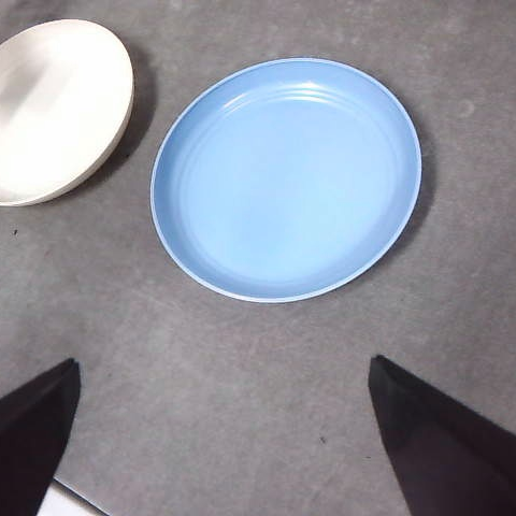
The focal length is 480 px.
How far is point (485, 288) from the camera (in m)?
0.315
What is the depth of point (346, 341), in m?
0.328
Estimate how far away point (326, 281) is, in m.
0.331
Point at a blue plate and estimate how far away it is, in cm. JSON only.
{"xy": [286, 176], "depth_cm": 37.8}
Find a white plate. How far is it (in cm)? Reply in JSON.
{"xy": [33, 106], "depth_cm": 47.7}
